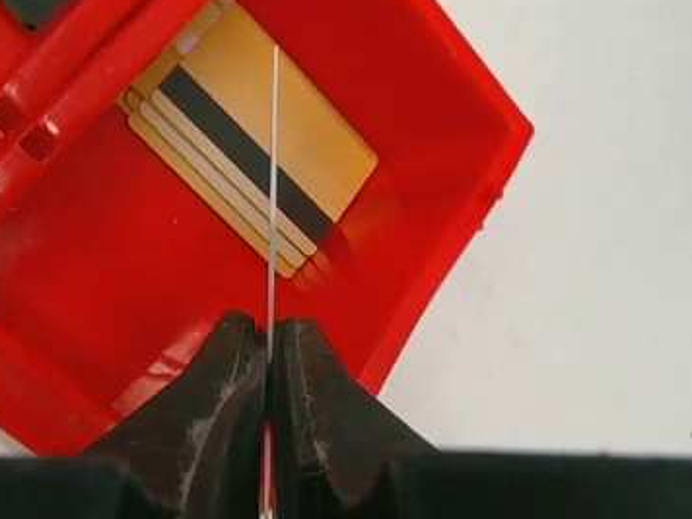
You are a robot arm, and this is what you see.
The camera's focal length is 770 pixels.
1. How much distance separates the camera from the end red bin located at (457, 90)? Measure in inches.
9.9in.
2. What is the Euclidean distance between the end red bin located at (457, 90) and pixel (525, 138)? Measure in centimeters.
2.8cm.
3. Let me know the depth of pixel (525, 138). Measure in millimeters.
257mm.
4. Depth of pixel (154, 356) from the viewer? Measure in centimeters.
26.0cm.
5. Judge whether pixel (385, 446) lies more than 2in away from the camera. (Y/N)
Y.
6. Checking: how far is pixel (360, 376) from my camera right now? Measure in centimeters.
22.0cm.
